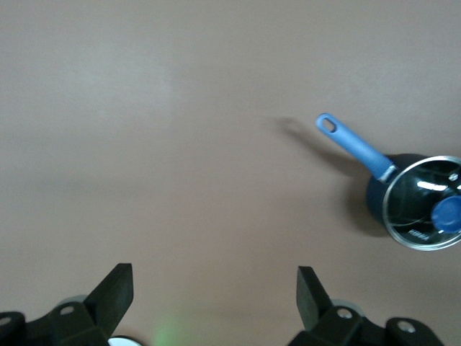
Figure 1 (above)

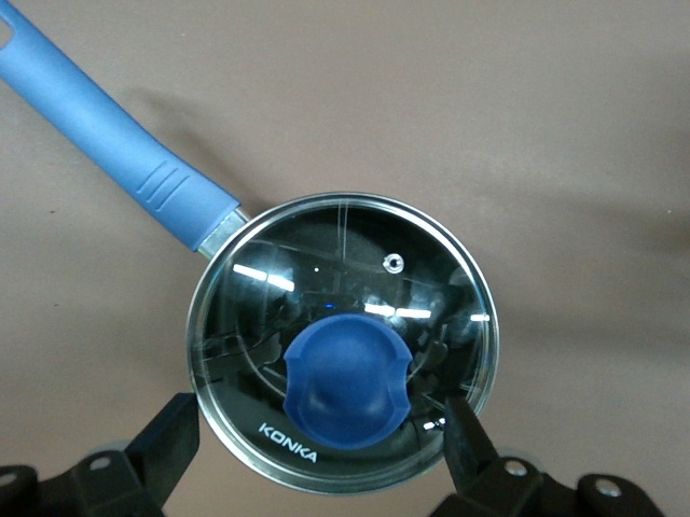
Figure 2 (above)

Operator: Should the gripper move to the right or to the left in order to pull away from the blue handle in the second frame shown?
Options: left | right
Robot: right
